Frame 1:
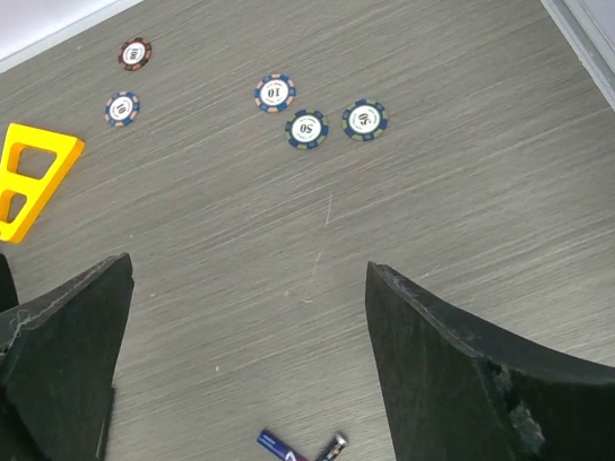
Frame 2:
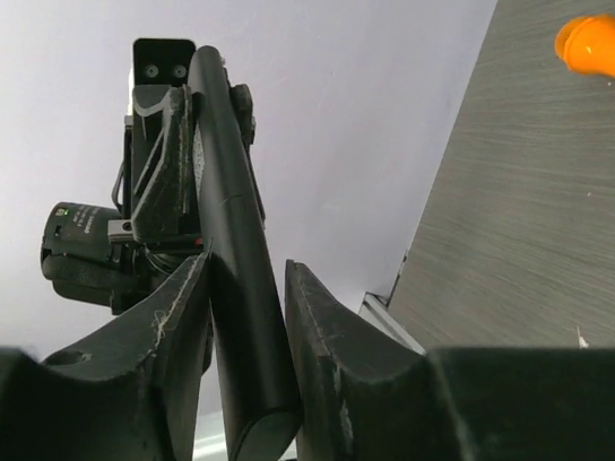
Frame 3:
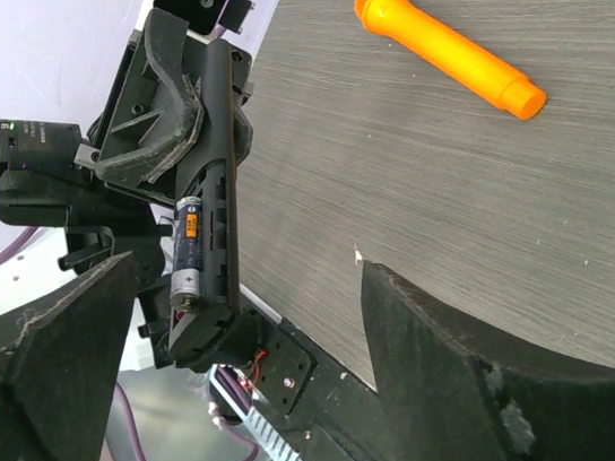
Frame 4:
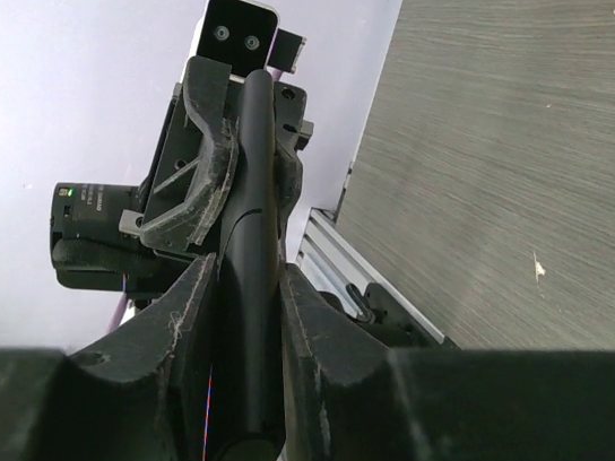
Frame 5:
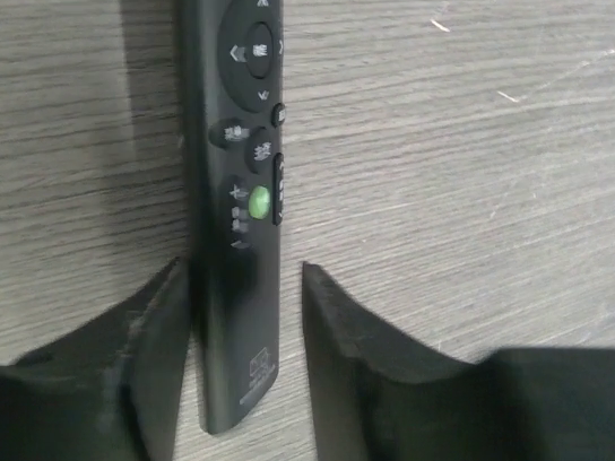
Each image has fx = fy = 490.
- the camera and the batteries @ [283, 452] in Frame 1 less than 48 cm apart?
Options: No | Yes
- Yes
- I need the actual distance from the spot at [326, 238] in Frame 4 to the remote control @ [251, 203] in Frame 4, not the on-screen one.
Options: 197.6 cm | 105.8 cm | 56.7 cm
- 56.7 cm
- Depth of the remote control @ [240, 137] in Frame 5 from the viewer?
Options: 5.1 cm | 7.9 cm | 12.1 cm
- 12.1 cm
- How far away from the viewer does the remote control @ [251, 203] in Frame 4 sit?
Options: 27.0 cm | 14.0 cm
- 14.0 cm
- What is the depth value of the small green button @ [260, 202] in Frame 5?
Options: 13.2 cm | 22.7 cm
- 13.2 cm
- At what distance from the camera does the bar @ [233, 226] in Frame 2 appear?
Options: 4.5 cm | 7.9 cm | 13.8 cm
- 13.8 cm
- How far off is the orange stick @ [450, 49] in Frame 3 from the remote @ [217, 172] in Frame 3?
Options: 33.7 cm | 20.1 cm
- 33.7 cm
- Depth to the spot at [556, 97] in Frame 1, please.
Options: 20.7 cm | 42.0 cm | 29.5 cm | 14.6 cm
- 42.0 cm
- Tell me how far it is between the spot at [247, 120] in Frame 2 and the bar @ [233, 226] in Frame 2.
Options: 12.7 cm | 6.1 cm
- 6.1 cm
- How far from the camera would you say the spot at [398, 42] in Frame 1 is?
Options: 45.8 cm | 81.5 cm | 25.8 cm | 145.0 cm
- 45.8 cm
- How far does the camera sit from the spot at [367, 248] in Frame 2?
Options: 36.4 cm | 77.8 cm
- 77.8 cm
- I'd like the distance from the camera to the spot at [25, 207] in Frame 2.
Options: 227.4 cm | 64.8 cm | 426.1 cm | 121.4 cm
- 64.8 cm
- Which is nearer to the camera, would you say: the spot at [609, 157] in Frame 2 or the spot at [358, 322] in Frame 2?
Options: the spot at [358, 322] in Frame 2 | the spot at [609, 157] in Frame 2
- the spot at [358, 322] in Frame 2
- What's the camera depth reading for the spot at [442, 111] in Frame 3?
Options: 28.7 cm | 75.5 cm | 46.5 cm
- 46.5 cm
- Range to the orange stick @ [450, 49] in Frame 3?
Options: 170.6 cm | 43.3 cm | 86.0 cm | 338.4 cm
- 43.3 cm
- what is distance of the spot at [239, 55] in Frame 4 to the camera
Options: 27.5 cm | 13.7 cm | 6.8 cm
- 27.5 cm
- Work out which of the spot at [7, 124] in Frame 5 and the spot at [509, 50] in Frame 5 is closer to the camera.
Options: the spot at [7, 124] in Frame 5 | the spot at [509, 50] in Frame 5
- the spot at [7, 124] in Frame 5
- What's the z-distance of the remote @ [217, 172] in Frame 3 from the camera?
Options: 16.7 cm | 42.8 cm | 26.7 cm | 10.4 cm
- 16.7 cm
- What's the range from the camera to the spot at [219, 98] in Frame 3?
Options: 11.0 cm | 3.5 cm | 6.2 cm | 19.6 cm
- 19.6 cm
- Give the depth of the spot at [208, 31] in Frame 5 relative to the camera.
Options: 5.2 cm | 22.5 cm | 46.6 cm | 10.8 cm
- 10.8 cm
